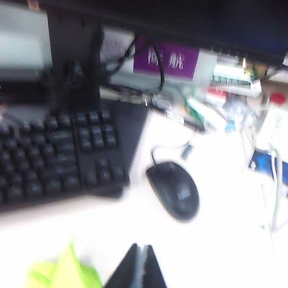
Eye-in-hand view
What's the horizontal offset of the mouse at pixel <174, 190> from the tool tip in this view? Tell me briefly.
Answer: For the mouse at pixel <174, 190>: 0.3 inches to the right.
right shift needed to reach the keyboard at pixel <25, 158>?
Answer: nope
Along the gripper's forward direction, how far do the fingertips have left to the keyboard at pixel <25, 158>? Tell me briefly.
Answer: The keyboard at pixel <25, 158>: 12.4 inches.
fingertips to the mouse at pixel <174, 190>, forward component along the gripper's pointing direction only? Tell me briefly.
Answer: The mouse at pixel <174, 190>: 12.0 inches.
